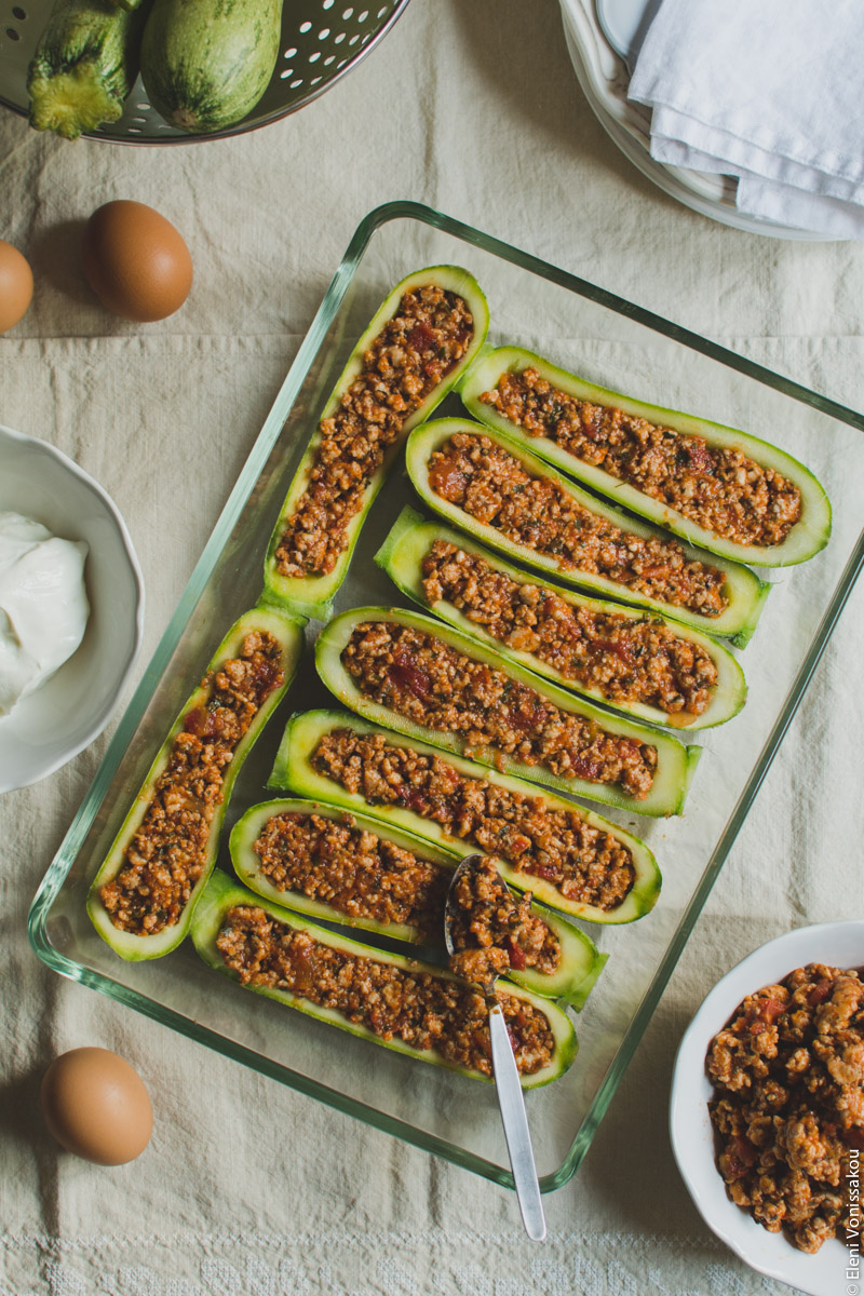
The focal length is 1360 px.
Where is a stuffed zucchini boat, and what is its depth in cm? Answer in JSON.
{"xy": [470, 815], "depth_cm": 59.5}
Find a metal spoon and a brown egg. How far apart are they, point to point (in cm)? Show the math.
Metal spoon: at (504, 1078), depth ≈ 56.2 cm
Brown egg: at (96, 1106), depth ≈ 58.0 cm
Gap in the image plane ≈ 17.4 cm
Depth gap = 58.0 - 56.2 = 1.8 cm
Distance = sqrt(gap in the image plane^2 + depth gap^2) = sqrt(17.4^2 + 1.8^2) = 17.5 cm
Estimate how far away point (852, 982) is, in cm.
57.8
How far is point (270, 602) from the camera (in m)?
0.598
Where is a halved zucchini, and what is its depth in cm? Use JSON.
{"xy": [430, 831], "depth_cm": 59.8}
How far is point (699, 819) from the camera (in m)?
0.606
